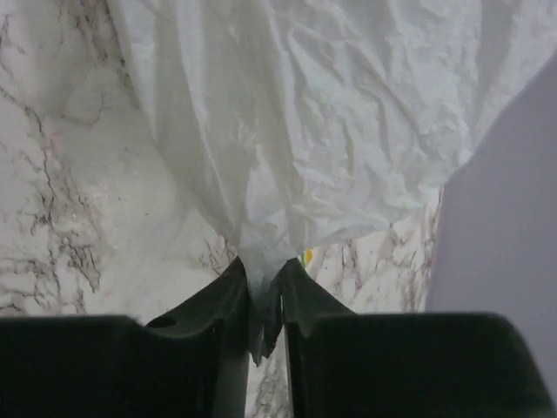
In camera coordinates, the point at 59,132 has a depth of 22 centimetres.
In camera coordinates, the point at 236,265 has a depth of 12 centimetres.
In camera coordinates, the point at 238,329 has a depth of 9 centimetres.
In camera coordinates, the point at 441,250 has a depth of 58 centimetres.
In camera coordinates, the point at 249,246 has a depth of 13 centimetres.
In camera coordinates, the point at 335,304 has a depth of 9 centimetres.
